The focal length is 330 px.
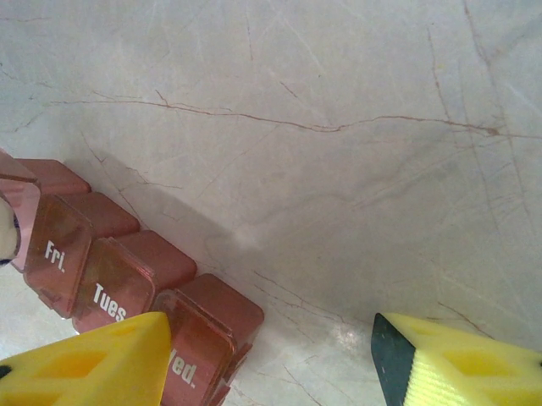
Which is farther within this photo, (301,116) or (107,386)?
(301,116)

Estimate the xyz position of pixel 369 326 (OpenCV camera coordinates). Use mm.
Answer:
(29, 35, 94)

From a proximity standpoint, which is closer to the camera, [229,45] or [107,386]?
[107,386]

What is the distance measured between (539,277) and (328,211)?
0.05 metres

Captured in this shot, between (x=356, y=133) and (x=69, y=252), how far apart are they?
0.10m

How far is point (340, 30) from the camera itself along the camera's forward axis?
88mm

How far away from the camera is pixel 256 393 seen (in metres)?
0.11

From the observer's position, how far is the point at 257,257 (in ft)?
0.35

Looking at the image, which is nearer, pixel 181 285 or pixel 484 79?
pixel 484 79

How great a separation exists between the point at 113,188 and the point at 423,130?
0.11 m

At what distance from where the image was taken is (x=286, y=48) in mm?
95

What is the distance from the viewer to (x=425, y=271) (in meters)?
0.09

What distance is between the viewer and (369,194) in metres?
0.09

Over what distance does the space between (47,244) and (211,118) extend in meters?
0.07

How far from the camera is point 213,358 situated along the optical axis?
92mm

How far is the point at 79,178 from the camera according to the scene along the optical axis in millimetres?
133

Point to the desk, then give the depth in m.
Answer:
(339, 127), 0.091 m

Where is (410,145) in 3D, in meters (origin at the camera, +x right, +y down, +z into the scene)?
(0.036, -0.015, 0.084)
